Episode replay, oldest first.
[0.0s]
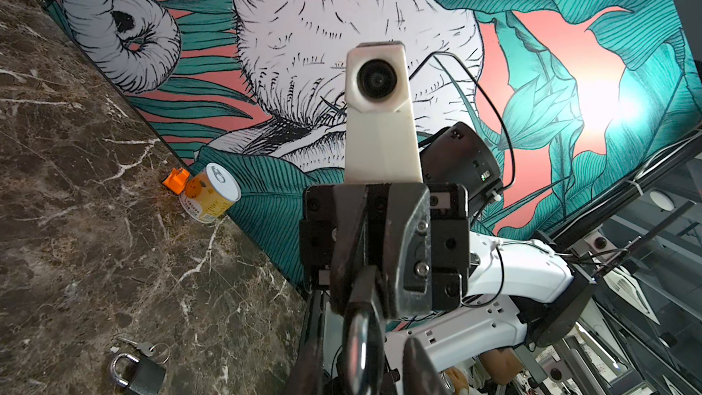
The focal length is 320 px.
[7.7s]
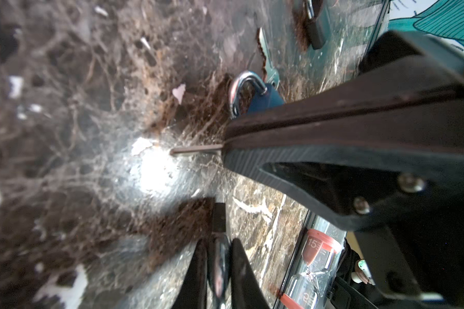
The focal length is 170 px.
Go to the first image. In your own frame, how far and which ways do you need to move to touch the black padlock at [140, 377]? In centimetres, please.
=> 20.4 cm left, 20.7 cm down, 12.7 cm forward.
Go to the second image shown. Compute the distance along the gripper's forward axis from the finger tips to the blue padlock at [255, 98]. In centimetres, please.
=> Approximately 5.5 cm.
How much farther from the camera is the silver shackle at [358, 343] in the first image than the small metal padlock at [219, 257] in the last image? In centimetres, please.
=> 2.2 cm.
